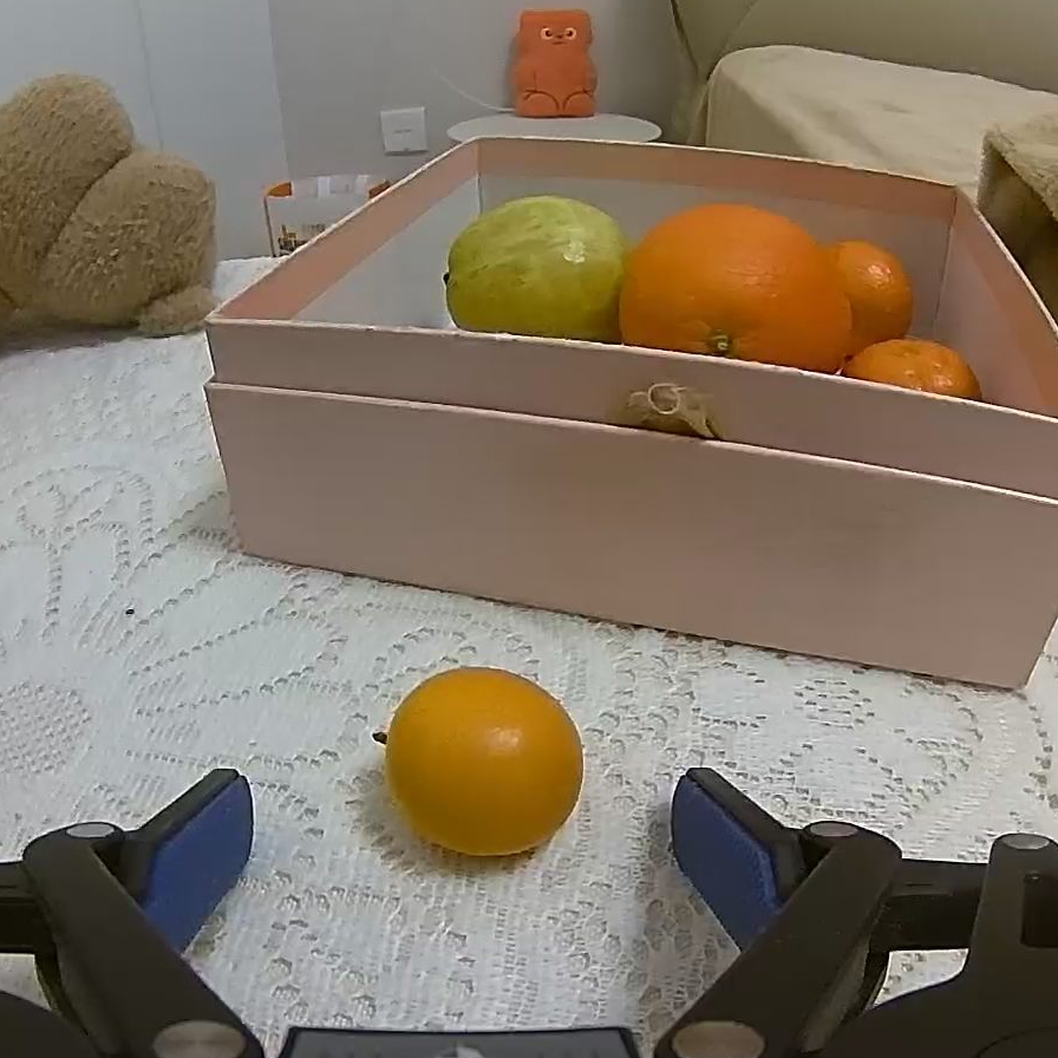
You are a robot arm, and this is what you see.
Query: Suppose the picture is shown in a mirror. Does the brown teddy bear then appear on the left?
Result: no
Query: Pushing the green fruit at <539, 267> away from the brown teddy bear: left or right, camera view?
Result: right
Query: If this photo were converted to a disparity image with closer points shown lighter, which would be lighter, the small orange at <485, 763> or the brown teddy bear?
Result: the small orange
